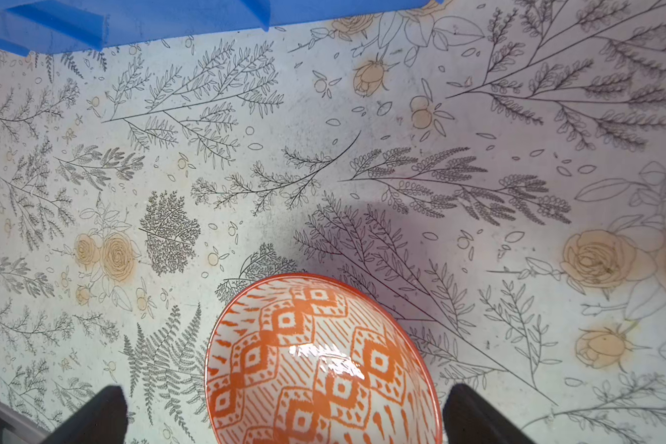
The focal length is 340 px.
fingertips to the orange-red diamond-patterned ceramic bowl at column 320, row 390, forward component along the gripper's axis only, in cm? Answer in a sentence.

In the pointing direction, the distance still to close between the jaws and the orange-red diamond-patterned ceramic bowl at column 320, row 390 is 7.5 centimeters.

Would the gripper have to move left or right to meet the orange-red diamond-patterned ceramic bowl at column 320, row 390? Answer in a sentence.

The side of the gripper that the orange-red diamond-patterned ceramic bowl at column 320, row 390 is on is the right.

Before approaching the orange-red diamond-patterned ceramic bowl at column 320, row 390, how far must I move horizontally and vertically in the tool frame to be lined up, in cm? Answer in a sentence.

The in-plane displacement from the gripper axis to the orange-red diamond-patterned ceramic bowl at column 320, row 390 amounts to 2.3 centimeters to the right and 9.2 centimeters down.

